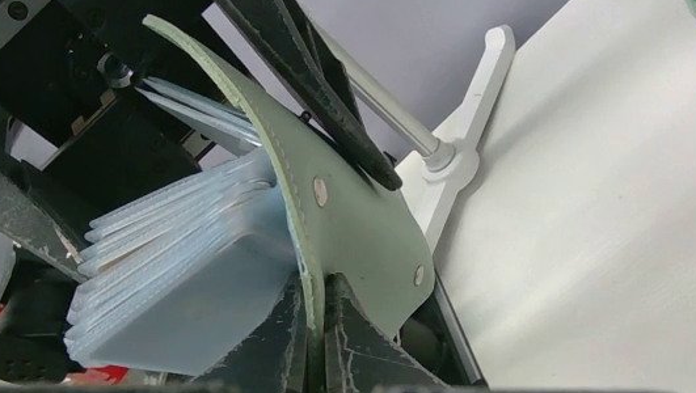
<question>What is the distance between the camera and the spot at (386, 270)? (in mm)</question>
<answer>roughly 177mm</answer>
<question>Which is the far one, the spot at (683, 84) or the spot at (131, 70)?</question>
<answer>the spot at (683, 84)</answer>
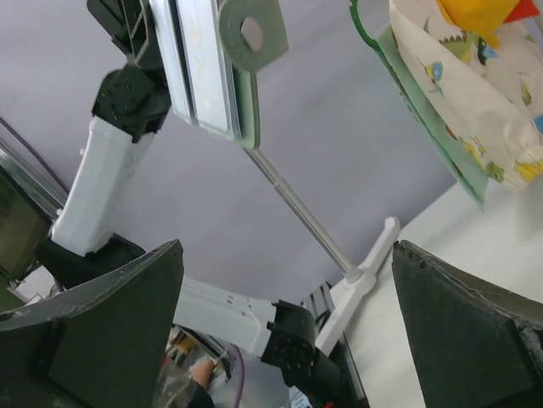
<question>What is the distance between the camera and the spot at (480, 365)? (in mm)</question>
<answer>roughly 78mm</answer>
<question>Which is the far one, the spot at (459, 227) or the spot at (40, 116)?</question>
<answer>the spot at (40, 116)</answer>
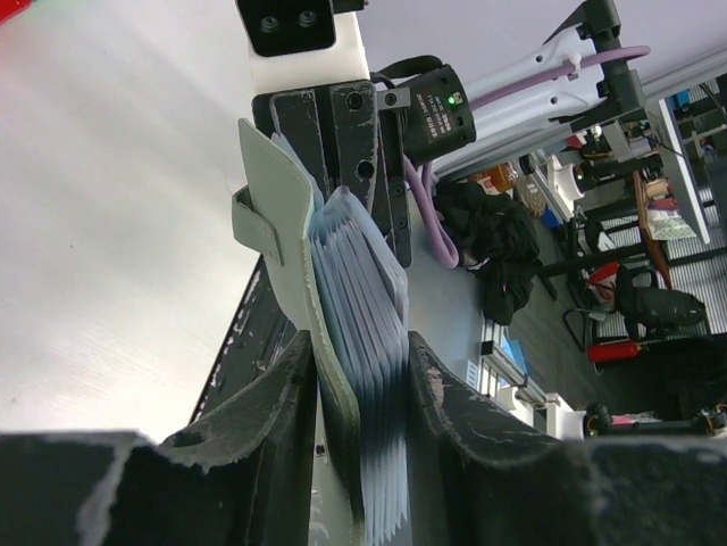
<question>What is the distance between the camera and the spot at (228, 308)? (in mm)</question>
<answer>roughly 542mm</answer>
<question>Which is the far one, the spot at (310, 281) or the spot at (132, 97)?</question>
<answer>the spot at (132, 97)</answer>
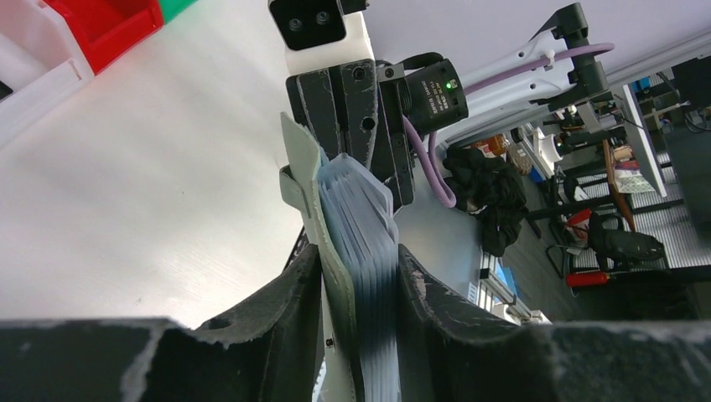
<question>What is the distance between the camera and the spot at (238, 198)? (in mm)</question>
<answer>roughly 505mm</answer>
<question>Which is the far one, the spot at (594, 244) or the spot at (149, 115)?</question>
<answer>the spot at (594, 244)</answer>
